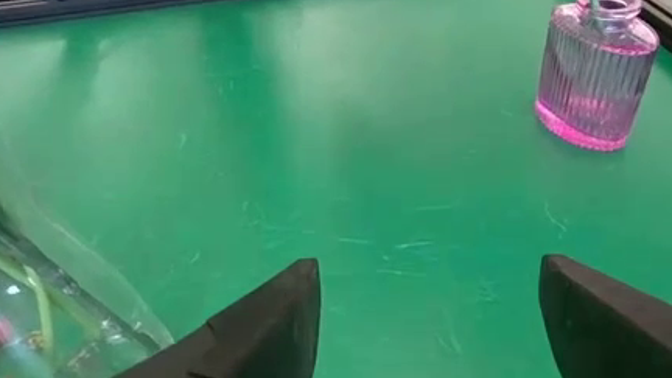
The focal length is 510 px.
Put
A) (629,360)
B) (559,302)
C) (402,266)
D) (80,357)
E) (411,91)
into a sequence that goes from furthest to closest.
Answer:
(411,91), (402,266), (80,357), (559,302), (629,360)

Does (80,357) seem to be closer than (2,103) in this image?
Yes

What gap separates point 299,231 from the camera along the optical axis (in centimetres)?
27.9

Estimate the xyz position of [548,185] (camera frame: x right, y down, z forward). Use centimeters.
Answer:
(12.5, -0.2, 28.5)

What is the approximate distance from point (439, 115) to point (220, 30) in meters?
0.244

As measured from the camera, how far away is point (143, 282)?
263mm

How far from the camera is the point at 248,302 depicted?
0.083 meters

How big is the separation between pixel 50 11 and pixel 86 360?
453 millimetres

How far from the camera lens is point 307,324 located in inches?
3.63

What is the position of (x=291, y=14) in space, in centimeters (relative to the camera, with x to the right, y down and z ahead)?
(-4.2, -16.9, 49.6)

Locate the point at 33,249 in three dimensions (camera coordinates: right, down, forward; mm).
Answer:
(-94, 19, 163)

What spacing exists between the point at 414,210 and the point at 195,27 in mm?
322

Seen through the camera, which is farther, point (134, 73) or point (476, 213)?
point (134, 73)

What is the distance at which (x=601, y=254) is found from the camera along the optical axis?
24.4cm

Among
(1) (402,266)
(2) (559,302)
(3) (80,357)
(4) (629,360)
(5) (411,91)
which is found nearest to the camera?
(4) (629,360)

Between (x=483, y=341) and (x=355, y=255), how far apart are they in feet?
0.256

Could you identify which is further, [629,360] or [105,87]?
[105,87]

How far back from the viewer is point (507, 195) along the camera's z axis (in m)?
0.283

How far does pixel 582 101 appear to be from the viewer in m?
0.296

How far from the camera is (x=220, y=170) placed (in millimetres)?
326

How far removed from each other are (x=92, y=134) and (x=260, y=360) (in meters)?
0.348

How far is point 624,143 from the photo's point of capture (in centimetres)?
30.4

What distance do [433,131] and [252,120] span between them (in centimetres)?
12.8
